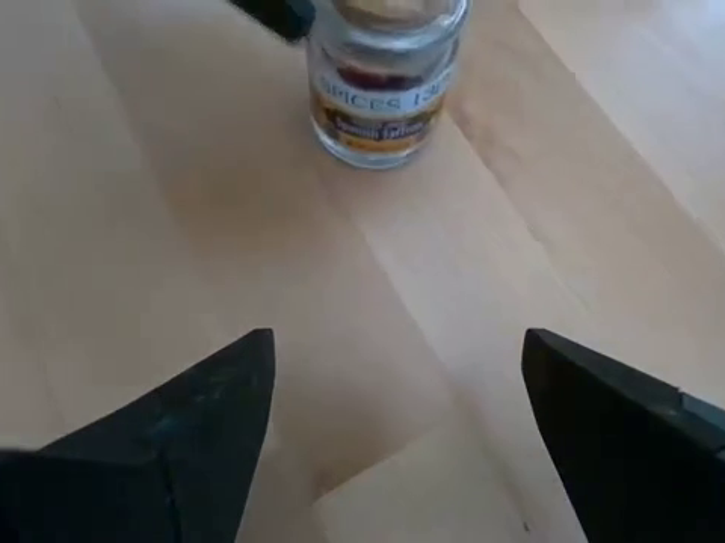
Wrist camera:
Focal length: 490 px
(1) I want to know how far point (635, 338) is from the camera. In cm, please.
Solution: Approximately 14 cm.
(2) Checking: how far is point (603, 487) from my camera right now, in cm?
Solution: Approximately 8 cm.
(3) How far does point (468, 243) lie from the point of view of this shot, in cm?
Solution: Approximately 15 cm.
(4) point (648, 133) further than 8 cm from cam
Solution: Yes.
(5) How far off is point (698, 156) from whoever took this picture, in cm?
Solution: Approximately 16 cm.
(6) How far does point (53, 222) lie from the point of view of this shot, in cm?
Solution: Approximately 15 cm.
